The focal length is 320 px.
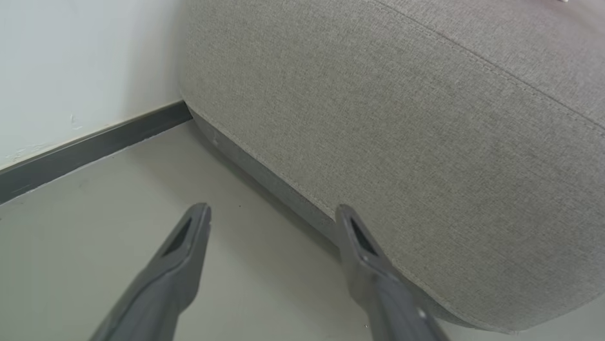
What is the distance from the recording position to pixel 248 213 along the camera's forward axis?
0.49 metres

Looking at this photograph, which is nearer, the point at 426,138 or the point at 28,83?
the point at 426,138

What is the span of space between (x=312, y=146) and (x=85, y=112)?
333 millimetres

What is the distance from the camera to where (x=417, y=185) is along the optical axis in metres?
0.31

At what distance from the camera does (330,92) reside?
32.3cm

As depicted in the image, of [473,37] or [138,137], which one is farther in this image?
[138,137]

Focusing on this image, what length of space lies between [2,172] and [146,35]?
10.52 inches

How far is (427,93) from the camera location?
282 mm

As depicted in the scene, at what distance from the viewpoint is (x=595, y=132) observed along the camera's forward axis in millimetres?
244

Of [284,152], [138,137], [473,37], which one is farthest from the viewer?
[138,137]

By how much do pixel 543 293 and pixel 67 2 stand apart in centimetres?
56.8

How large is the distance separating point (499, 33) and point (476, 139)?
3.49 inches

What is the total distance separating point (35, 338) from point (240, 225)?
11.23 inches

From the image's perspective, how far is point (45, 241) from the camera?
1.169ft

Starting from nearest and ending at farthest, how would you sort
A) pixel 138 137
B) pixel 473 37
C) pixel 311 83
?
pixel 473 37, pixel 311 83, pixel 138 137

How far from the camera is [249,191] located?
0.53 meters

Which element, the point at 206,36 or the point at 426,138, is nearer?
the point at 426,138

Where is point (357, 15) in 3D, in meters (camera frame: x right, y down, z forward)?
(0.048, -0.138, 0.300)

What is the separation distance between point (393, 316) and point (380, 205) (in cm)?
26.9

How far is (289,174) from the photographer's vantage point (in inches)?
15.70

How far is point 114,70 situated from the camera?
42.8 centimetres

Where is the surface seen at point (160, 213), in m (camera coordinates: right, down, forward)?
(-0.211, 0.063, 0.442)

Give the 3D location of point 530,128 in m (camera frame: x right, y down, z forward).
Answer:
(0.173, -0.031, 0.256)
